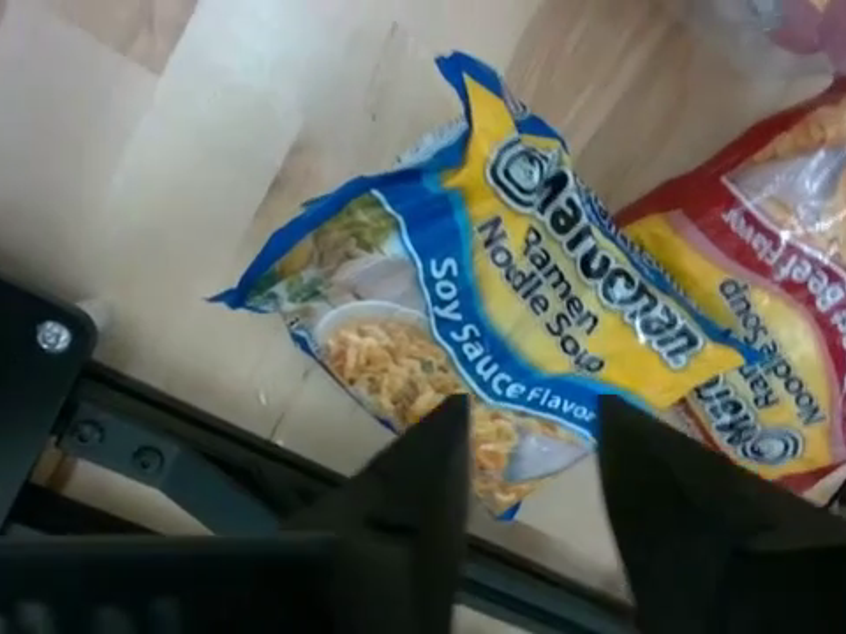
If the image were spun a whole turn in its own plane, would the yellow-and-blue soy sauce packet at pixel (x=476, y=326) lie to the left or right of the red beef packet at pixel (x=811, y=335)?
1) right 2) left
2
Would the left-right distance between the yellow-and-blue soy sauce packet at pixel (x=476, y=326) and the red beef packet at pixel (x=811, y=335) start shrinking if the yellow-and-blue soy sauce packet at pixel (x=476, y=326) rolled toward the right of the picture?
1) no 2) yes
2
